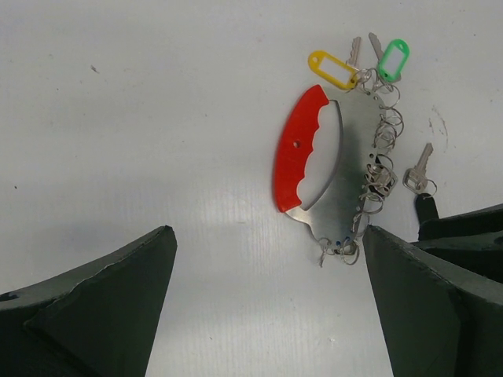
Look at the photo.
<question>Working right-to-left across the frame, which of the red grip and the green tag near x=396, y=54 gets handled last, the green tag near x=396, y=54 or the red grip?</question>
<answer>The red grip</answer>
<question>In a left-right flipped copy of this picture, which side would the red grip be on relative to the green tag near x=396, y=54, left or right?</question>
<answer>Right</answer>
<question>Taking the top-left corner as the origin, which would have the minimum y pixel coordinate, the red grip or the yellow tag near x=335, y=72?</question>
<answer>The yellow tag</answer>
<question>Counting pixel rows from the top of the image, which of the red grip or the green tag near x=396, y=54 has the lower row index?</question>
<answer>The green tag</answer>
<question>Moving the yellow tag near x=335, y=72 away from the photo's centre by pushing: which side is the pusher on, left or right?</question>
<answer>Left</answer>
